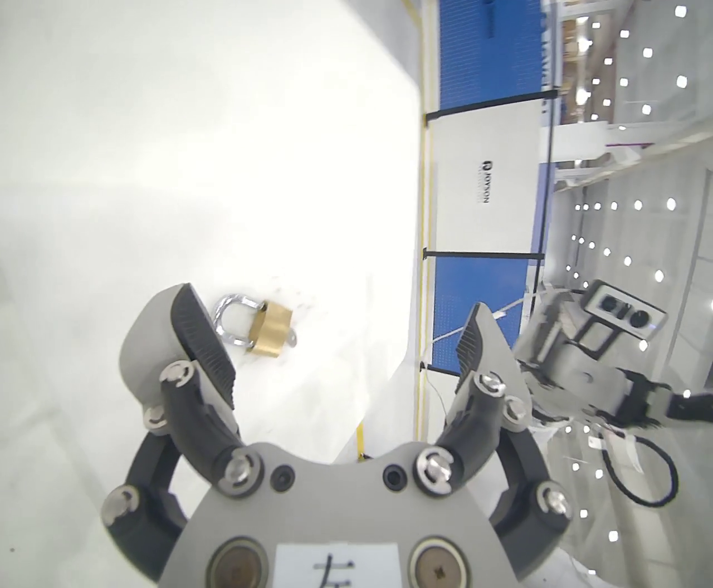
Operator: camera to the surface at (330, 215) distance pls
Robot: 12 inches
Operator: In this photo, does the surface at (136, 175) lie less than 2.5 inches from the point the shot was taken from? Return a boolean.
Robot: false
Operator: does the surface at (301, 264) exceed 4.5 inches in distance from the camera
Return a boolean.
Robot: true
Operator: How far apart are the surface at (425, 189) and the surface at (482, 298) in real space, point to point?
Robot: 53 inches
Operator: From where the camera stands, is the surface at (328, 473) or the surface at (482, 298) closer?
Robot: the surface at (328, 473)
